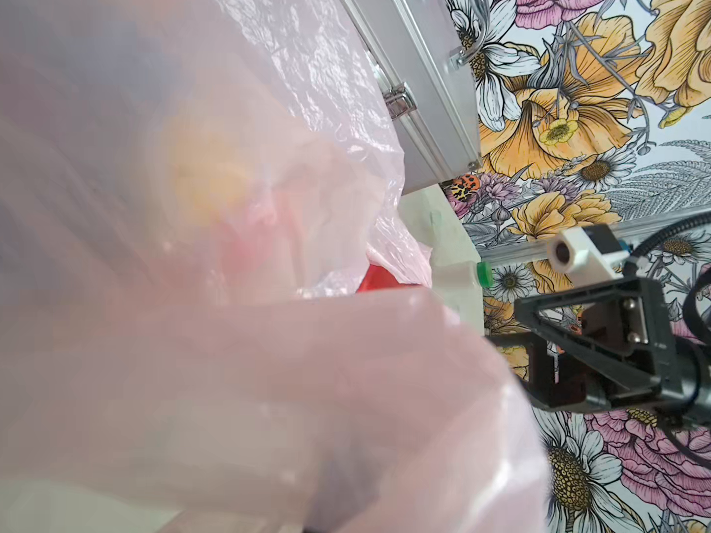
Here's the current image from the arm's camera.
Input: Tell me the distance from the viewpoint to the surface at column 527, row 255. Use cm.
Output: 95.6 cm
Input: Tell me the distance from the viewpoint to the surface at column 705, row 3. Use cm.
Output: 46.3 cm
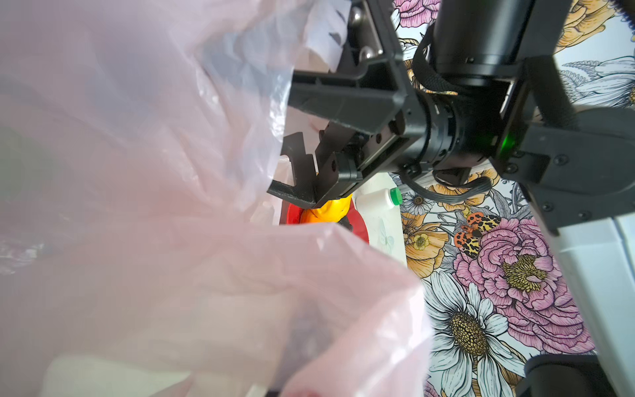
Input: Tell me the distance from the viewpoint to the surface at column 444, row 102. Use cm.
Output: 15.9 cm
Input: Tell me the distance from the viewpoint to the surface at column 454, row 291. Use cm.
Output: 71.8 cm
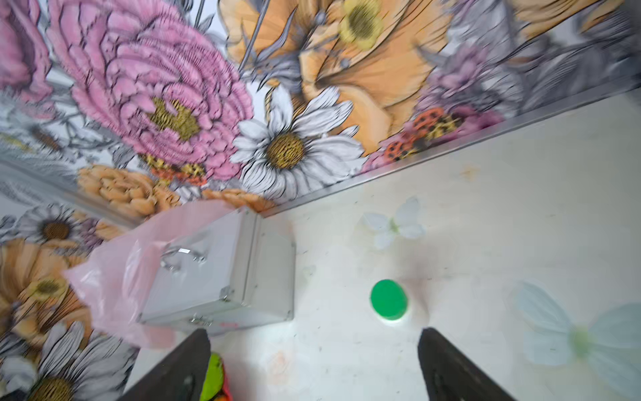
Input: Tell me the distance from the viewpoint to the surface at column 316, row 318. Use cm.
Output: 40.1 cm
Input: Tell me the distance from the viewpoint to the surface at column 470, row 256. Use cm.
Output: 32.2 cm
